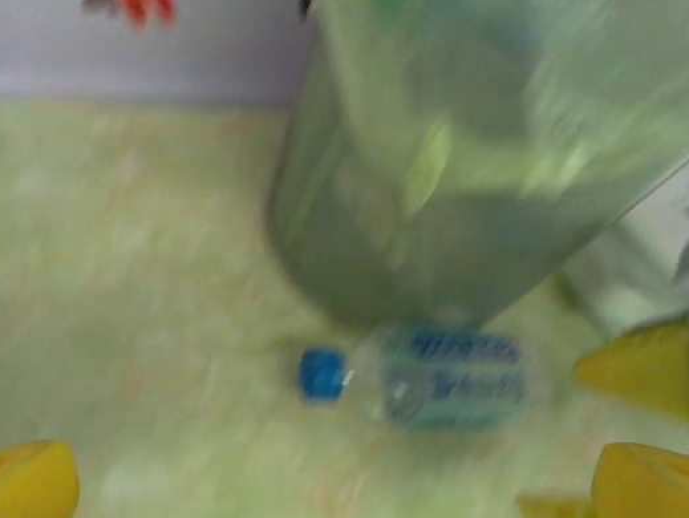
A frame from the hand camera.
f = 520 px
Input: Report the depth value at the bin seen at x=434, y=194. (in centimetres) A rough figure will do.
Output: approximately 25 cm
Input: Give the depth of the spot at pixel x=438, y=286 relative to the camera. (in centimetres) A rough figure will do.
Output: approximately 32 cm
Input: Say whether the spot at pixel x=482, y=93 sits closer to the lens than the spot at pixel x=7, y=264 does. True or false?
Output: true
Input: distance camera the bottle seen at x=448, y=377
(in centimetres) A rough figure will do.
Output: approximately 31 cm
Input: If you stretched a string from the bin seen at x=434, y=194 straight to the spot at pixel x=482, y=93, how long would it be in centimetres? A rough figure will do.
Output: approximately 6 cm
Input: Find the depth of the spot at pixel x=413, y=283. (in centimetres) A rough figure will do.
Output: approximately 32 cm
